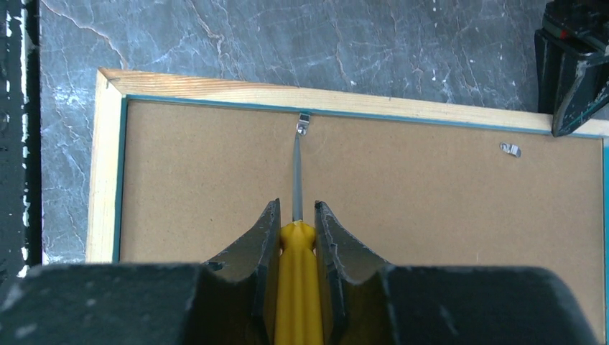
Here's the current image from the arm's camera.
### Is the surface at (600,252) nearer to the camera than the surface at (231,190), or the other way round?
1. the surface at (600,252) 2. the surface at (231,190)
2

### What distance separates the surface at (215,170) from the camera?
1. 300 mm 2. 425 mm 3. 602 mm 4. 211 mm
4

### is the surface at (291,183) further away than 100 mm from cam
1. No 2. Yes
2

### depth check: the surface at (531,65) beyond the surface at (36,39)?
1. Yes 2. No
1

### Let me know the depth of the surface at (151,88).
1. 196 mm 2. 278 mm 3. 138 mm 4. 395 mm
1

